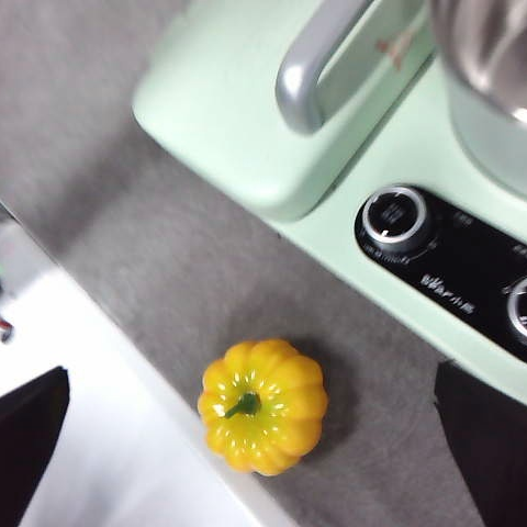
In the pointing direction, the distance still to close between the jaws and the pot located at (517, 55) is 19 centimetres.
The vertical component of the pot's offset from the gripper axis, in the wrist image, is 8 centimetres up.
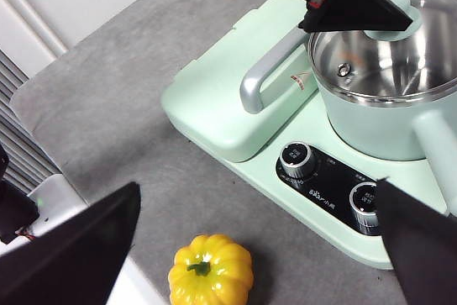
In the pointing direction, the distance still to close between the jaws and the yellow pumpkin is 17 centimetres.
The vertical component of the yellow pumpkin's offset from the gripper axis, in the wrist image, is 21 centimetres down.
